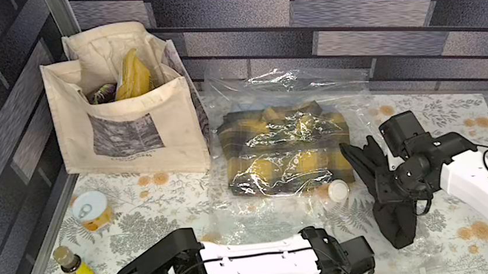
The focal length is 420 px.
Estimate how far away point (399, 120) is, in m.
0.71
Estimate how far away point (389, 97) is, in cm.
123.5
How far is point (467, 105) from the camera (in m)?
1.21
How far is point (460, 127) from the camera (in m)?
1.17
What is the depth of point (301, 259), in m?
0.57
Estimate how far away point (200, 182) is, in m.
1.05
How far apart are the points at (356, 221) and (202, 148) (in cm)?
40.3
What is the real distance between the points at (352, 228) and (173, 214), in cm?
41.6
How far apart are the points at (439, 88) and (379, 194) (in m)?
0.62
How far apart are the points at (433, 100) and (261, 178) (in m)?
0.57
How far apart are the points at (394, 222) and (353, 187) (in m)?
0.21
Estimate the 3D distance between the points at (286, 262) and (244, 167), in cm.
48.0
